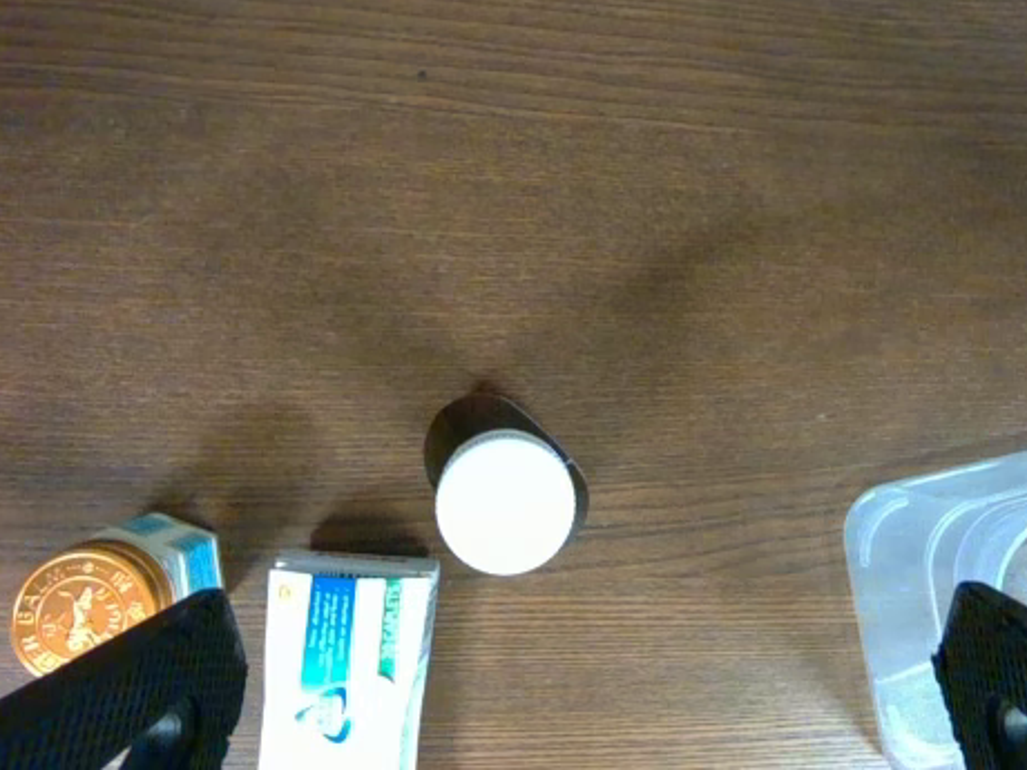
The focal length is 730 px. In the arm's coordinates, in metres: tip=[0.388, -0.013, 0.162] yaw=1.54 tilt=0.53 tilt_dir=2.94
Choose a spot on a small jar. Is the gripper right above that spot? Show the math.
Small jar: at (141, 565)
Where the gripper would land: (565, 542)
Offset right in the picture ≈ -0.117 m
Offset up in the picture ≈ -0.016 m
Picture right, in the arm's axes = (cos(yaw), sin(yaw)) = (cos(1.54), sin(1.54)) = (0.031, 1.000)
Picture up, in the arm's axes = (-sin(yaw), cos(yaw)) = (-1.000, 0.031)
Move = offset right × picture right + offset up × picture up = -0.117 × (0.031, 1.000) + (-0.016) × (-1.000, 0.031) = (0.012, -0.117) m
New position = tip + move = (0.388, -0.013) + (0.012, -0.117) = (0.400, -0.130) m
Length of the move = √(0.012² + (-0.117)²) = 0.118 m
Lined up (within 0.02 m)? 0.118 ≥ 0.02, so no
